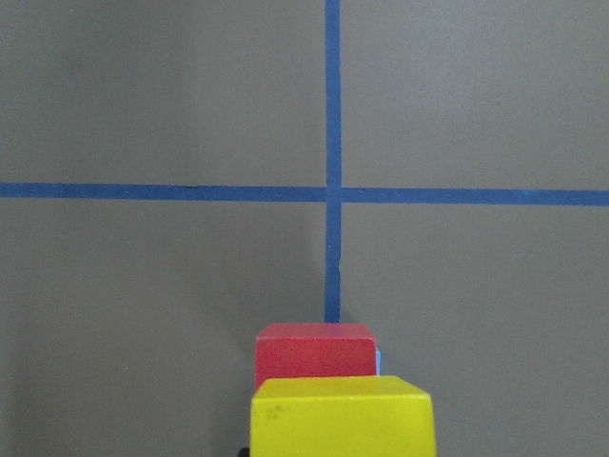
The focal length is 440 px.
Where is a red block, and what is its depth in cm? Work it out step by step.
Location: (314, 353)
Edges: (255, 357), (376, 343)
Size in the image = √((376 - 255)² + (357 - 343)²) = 122 px
True size ≈ 5.0 cm
Depth = focal length · true size / size in the image = 440 · 5.0 / 122 = 18.0 cm
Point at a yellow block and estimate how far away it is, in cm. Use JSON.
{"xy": [342, 417], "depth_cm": 13.2}
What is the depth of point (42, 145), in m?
0.30
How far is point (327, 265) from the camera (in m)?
0.28
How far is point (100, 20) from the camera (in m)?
0.30
